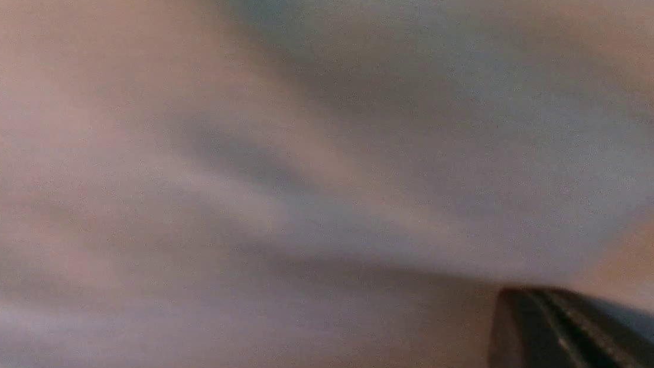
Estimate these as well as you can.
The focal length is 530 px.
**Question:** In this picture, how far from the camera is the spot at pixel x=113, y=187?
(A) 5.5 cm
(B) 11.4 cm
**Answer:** (B)

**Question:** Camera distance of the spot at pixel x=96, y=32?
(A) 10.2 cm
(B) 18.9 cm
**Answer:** (A)

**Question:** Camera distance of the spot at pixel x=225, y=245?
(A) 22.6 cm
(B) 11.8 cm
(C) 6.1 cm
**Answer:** (B)

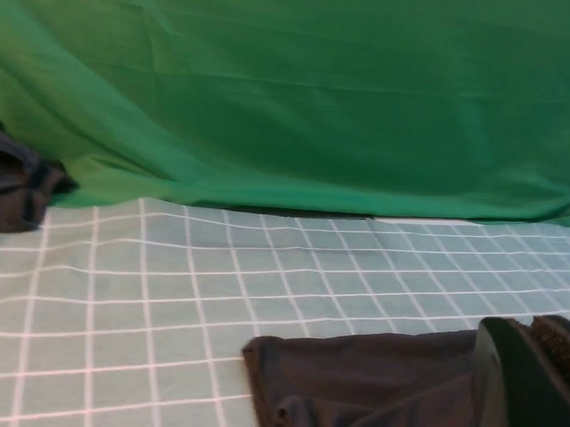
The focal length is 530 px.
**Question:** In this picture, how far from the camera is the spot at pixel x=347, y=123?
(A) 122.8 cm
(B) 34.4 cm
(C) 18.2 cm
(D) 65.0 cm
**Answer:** (D)

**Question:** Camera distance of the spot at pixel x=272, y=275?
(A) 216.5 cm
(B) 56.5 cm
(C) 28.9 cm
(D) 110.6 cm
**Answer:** (B)

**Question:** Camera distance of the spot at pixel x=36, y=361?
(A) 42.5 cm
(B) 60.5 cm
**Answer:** (A)

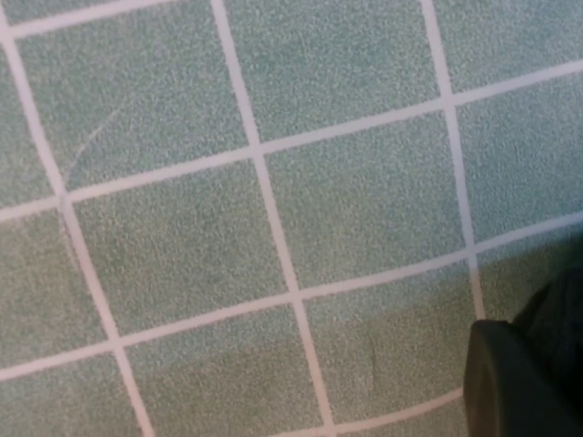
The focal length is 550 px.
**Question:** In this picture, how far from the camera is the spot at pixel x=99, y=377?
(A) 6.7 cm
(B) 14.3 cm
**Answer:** (B)

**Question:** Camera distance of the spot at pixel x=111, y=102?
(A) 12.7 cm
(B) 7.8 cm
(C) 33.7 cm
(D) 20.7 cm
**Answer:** (A)

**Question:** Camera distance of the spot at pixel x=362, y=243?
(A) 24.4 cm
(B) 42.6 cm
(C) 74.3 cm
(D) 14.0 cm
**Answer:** (D)

